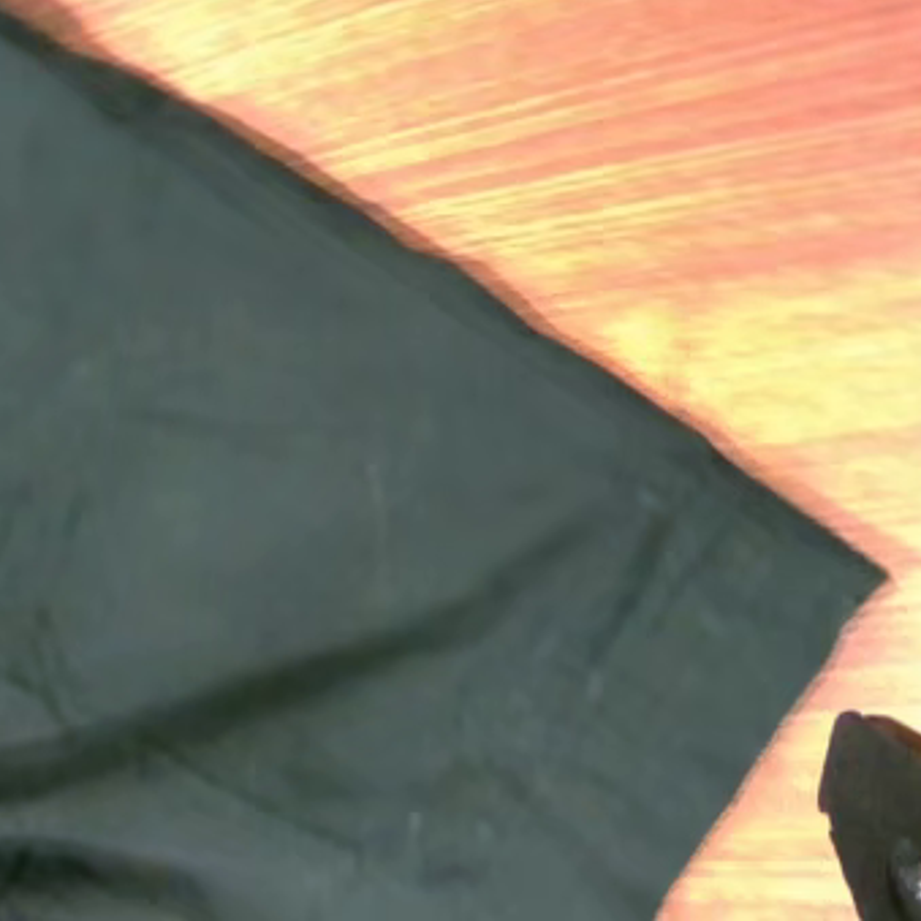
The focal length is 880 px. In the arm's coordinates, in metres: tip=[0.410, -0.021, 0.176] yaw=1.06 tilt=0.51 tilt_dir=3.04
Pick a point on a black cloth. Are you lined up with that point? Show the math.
Black cloth: at (58, 444)
Spot straight below the gripper: (554, 560)
Error right in the image: about -0.181 m
Error up in the image: about 0.037 m
Image right, in the arm's axes = (cos(yaw), sin(yaw)) = (cos(1.06), sin(1.06)) = (0.489, 0.872)
Image up, in the arm's axes = (-sin(yaw), cos(yaw)) = (-0.872, 0.489)
Move = error right * image right + error up * image up = -0.181 * (0.489, 0.872) + 0.037 * (-0.872, 0.489) = (-0.121, -0.140) m
New position = tip + move = (0.410, -0.021) + (-0.121, -0.140) = (0.289, -0.161) m
Distance to move = sqrt((-0.121)^2 + (-0.140)^2) = 0.185 m
Lined up (within 0.02 m)? 0.185 >= 0.02, so no
